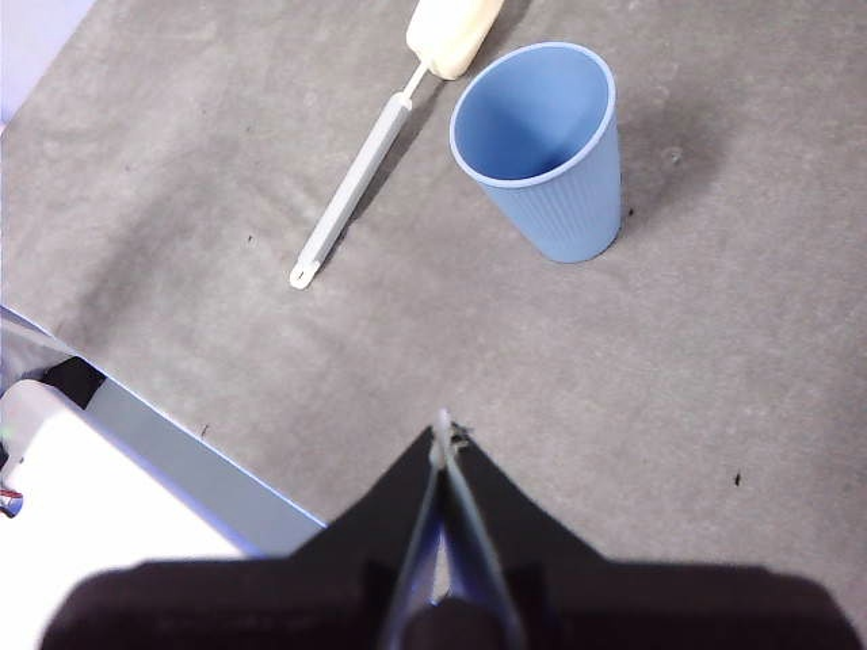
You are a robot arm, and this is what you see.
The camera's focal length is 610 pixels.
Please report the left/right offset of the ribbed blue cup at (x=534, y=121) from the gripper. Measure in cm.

5.2 centimetres right

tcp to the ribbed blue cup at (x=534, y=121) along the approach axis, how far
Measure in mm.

252 millimetres

